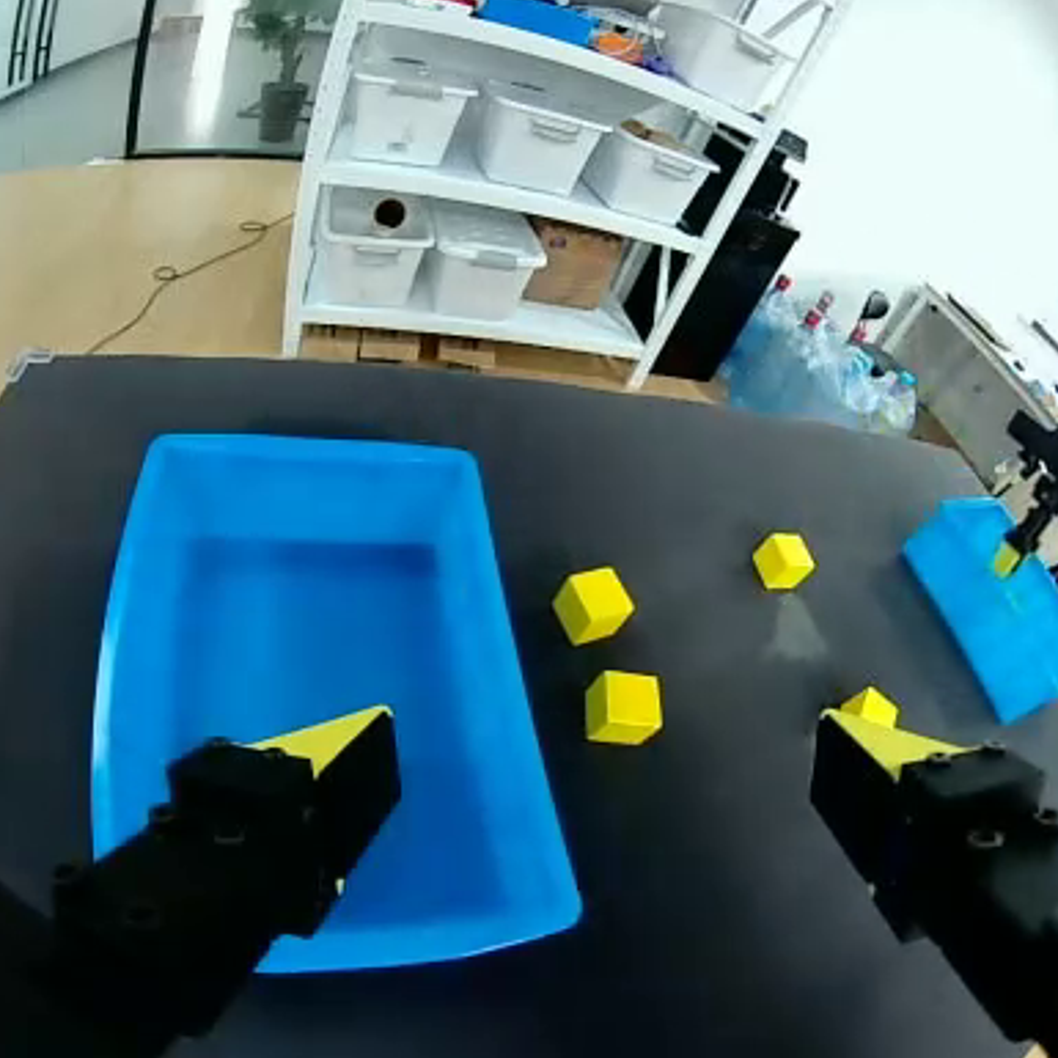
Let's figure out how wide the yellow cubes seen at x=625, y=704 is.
38 mm
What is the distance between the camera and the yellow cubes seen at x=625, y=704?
281 mm
